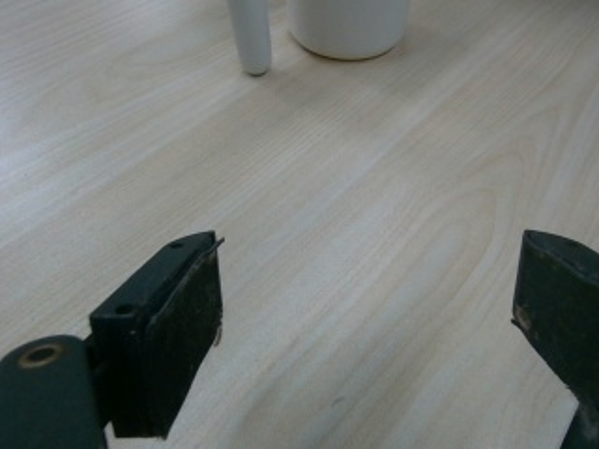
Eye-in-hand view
in the picture how much farther away the cup seen at (347,27) is than the spot at pixel (442,283)
Reply in plain English. Answer: The additional distance from the camera to the cup seen at (347,27), beyond the spot at pixel (442,283), is 64 mm.
Does the spot at pixel (321,77) or the spot at pixel (352,214) sit farther from the camera? Reply in plain English. Answer: Between the spot at pixel (321,77) and the spot at pixel (352,214), the more distant from the lens is the spot at pixel (321,77).
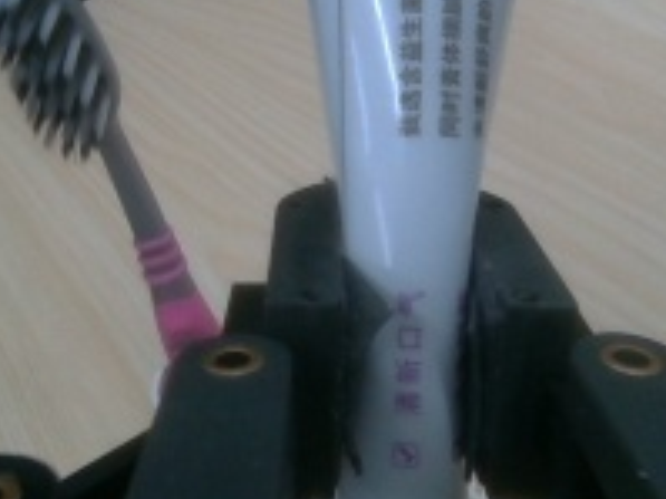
in the picture how much farther away the spot at pixel (28,433) is than the spot at pixel (567,437)
Reply in plain English. Answer: The additional distance from the camera to the spot at pixel (28,433), beyond the spot at pixel (567,437), is 198 mm.
Does the tube seen at (413,128) or the toothbrush seen at (78,65) sit farther from the camera? Reply in plain English. Answer: Between the tube seen at (413,128) and the toothbrush seen at (78,65), the more distant from the lens is the toothbrush.
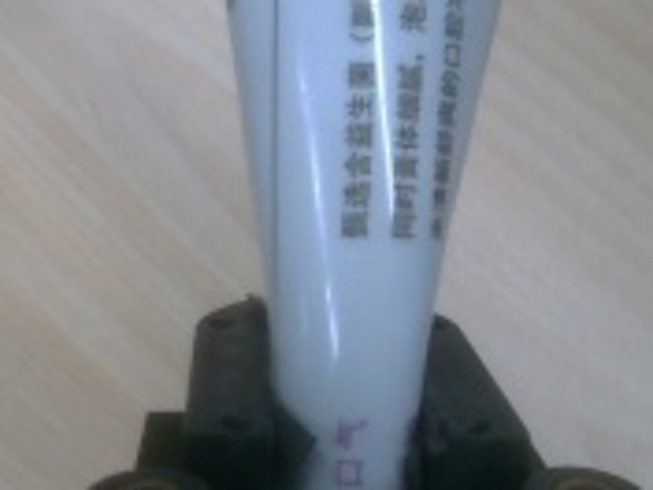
in the picture how much farther away the spot at pixel (9,347) is than the white tube seen at (346,217)
Reply in plain English. Answer: The additional distance from the camera to the spot at pixel (9,347), beyond the white tube seen at (346,217), is 111 mm.
Does the spot at pixel (328,68) or the spot at pixel (506,250) sit farther from the camera? Reply in plain English. Answer: Between the spot at pixel (328,68) and the spot at pixel (506,250), the more distant from the lens is the spot at pixel (506,250).
